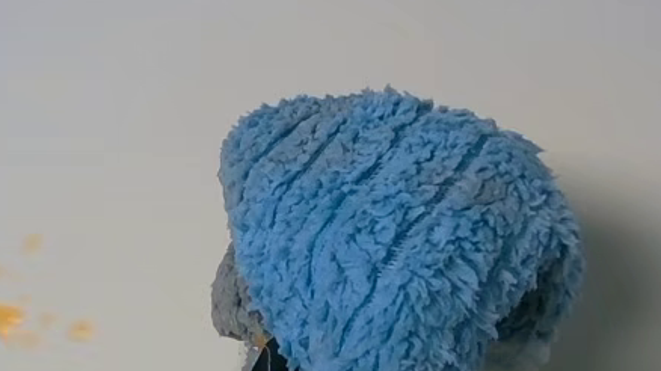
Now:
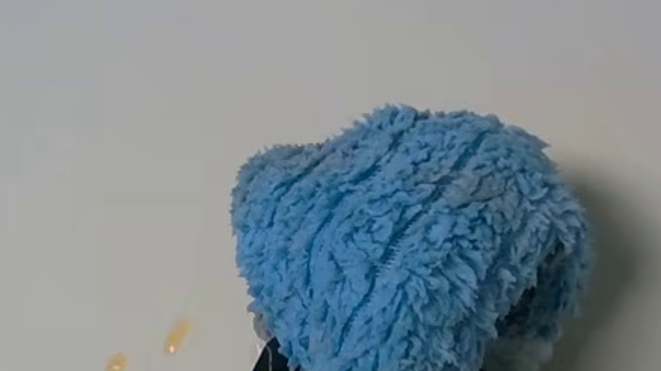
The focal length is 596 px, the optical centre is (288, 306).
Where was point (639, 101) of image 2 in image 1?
[232, 73]
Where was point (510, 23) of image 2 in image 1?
[180, 38]
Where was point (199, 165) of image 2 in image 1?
[17, 153]
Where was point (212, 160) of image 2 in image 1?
[24, 149]
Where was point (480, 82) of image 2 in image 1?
[165, 74]
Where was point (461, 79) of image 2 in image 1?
[156, 74]
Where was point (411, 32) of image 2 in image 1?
[133, 50]
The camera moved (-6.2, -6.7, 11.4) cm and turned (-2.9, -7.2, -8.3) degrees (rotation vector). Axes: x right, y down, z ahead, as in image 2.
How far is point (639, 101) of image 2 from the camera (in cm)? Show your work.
Same point in image 1: (232, 73)
Lens distortion: small
Without the rotation = (232, 73) rotated by (2.9, 7.2, 8.3) degrees = (344, 37)
Shift in x = 344 - 639 = -295 px
Pixels from centre = 344 - 288 = 56 px
Depth = (focal length · move right - pixels from centre · move ahead) / shift = (596 · (-6.2) - 56 · 11.4) / (-295) = (-3695.2 - 638.4) / (-295) = -4333.6 / (-295) = 14.7 cm
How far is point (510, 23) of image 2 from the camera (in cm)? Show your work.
Same point in image 1: (180, 38)
Lens distortion: small
Without the rotation = (180, 38) rotated by (2.9, 7.2, 8.3) degrees = (296, -4)
Shift in x = 296 - 510 = -214 px
Pixels from centre = 296 - 288 = 8 px
Depth = (focal length · move right - pixels from centre · move ahead) / shift = (596 · (-6.2) - 8 · 11.4) / (-214) = (-3695.2 - 91.2) / (-214) = -3786.4 / (-214) = 17.7 cm
